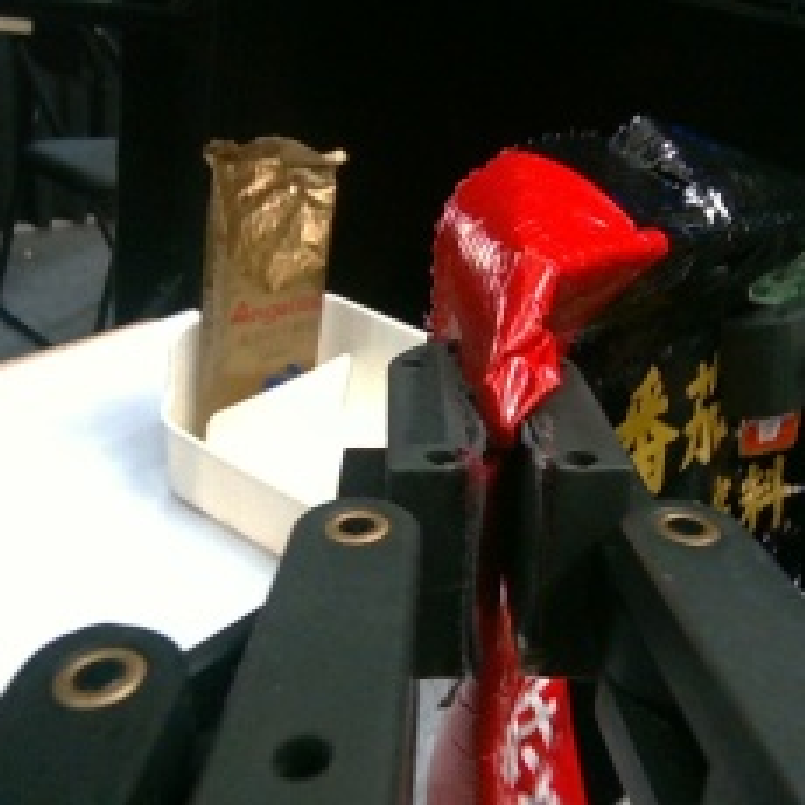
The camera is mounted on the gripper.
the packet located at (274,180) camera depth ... 0.389 metres
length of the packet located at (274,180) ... 0.138 metres
